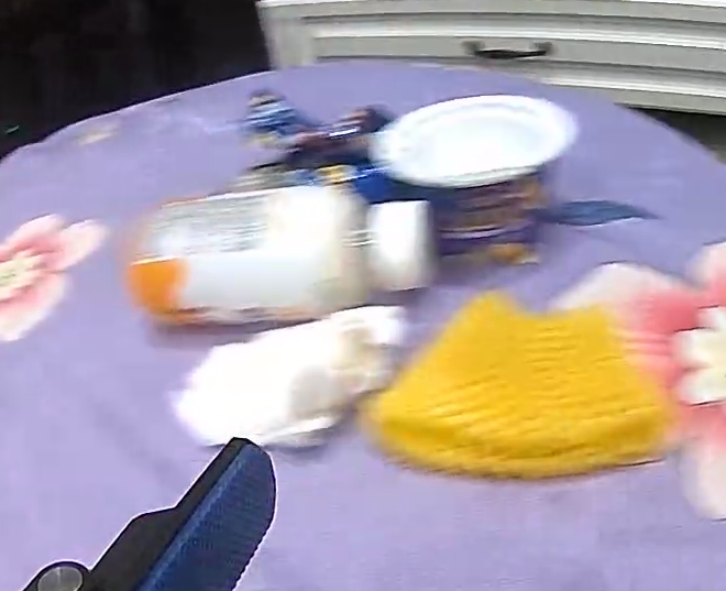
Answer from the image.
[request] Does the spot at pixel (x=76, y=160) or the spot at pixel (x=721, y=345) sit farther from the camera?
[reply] spot at pixel (x=76, y=160)
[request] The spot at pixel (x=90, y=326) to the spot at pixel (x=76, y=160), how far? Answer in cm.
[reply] 26.9
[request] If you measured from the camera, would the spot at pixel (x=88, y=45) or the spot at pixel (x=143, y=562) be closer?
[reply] spot at pixel (x=143, y=562)
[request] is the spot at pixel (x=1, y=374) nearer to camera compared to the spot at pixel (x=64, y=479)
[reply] no
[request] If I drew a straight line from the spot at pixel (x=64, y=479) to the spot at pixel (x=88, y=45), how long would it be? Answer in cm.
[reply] 146.8
